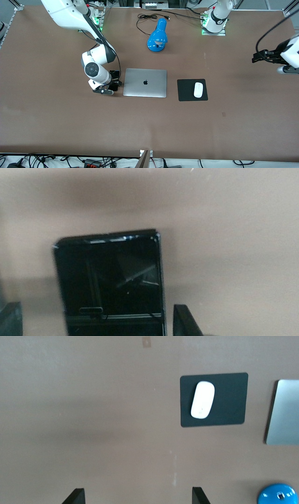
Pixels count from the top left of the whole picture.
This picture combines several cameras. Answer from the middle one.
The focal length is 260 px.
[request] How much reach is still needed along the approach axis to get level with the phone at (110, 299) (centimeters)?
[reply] 1
